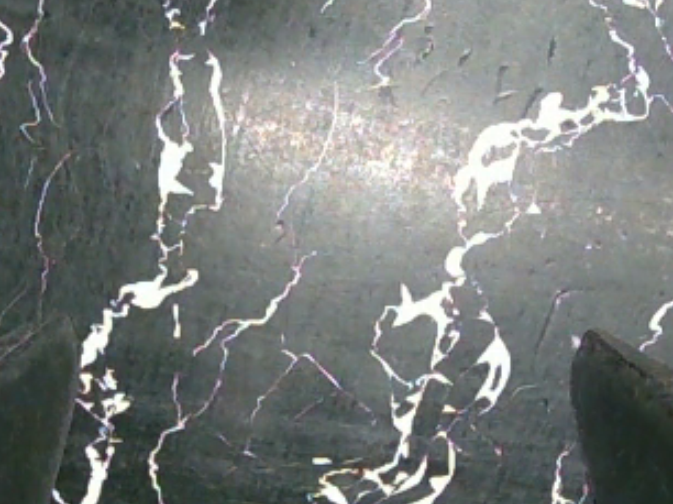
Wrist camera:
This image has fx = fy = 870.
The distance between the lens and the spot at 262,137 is 0.235 m.
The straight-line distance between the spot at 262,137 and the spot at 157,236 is 0.041 m.
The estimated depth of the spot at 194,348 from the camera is 0.261 m.
